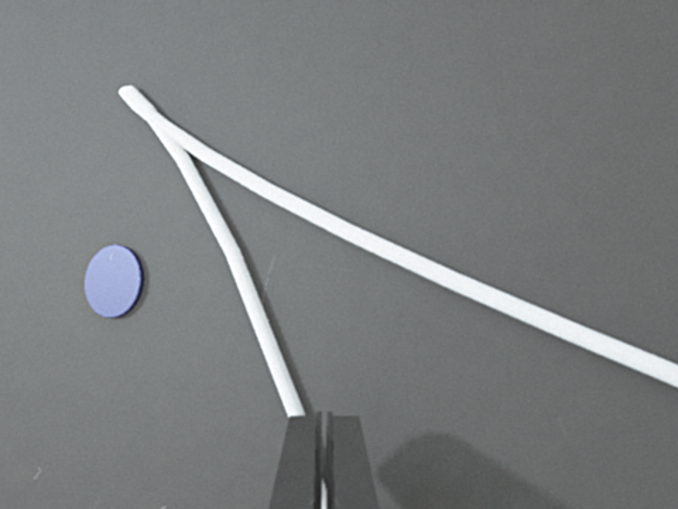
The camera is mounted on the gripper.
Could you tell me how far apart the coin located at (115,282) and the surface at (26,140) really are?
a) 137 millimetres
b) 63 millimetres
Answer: b
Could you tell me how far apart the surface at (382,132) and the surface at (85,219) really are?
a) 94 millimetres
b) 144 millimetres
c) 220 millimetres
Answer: a
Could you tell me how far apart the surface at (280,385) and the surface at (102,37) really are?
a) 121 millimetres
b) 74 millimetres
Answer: a
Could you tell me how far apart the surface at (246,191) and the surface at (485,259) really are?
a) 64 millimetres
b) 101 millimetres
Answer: a
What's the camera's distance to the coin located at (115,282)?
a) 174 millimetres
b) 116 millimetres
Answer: a
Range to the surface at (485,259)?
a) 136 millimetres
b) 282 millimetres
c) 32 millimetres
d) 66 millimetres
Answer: a
